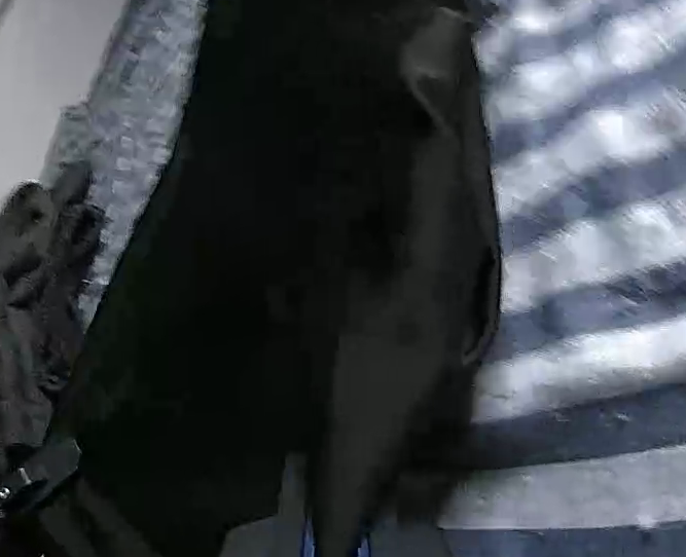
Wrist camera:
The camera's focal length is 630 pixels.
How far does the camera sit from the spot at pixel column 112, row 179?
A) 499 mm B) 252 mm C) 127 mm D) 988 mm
A
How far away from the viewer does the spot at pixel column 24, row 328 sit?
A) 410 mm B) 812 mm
A
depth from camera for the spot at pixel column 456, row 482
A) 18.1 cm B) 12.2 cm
B
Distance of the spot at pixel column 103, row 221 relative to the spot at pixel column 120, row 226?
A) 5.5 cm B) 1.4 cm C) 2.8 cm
A
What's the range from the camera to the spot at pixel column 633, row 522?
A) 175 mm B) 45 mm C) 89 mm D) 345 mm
C
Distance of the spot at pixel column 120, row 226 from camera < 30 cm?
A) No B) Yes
A
